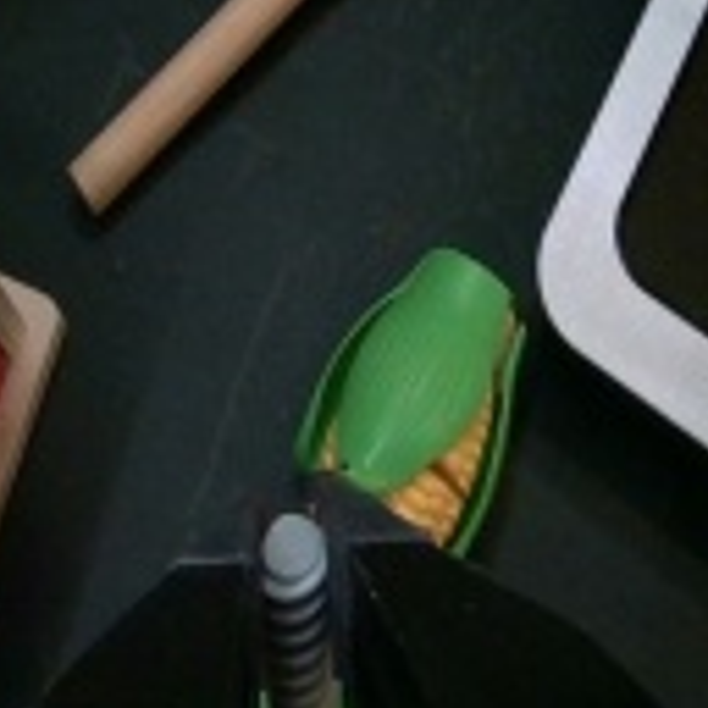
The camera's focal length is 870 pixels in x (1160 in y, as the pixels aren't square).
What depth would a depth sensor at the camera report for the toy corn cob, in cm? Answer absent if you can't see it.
Depth: 21.7 cm.

